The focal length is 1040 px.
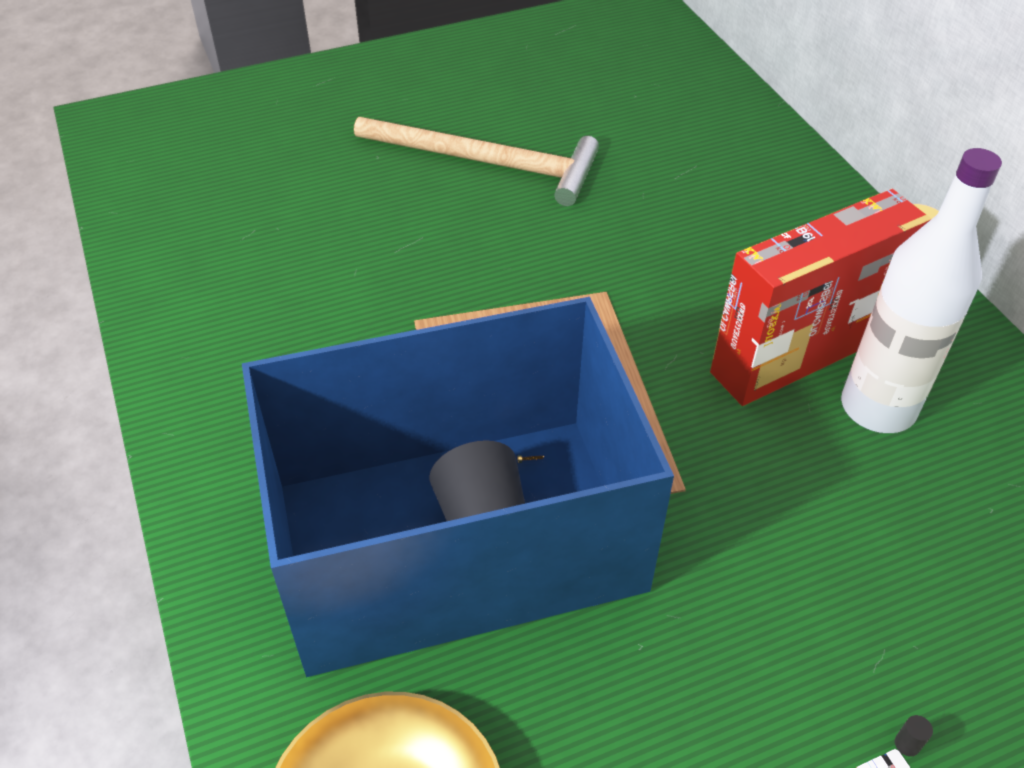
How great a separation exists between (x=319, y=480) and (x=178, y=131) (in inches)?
24.33

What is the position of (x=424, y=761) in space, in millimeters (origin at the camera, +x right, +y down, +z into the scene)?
(-68, 292, 801)

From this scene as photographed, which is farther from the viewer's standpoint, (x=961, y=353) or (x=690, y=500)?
(x=961, y=353)

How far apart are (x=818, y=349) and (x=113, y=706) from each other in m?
1.12

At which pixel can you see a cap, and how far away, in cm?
[913,735], 79.0 cm

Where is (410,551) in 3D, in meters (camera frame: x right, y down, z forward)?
(-0.074, 0.122, 0.754)

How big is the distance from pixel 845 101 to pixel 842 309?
39.6 centimetres

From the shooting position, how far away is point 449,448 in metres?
1.00

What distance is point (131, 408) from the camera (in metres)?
1.04

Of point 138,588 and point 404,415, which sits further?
point 138,588

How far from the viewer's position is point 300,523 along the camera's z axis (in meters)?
0.94

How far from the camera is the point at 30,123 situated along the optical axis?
2462 mm

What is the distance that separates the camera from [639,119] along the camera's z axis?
1375mm

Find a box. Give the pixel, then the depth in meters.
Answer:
(808,295), 0.964 meters

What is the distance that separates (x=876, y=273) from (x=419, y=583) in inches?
21.23

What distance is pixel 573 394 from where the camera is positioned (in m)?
0.99

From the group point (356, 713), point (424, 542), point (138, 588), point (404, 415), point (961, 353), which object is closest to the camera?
point (424, 542)

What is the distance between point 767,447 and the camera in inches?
39.87

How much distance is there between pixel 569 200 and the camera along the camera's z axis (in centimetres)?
124.7
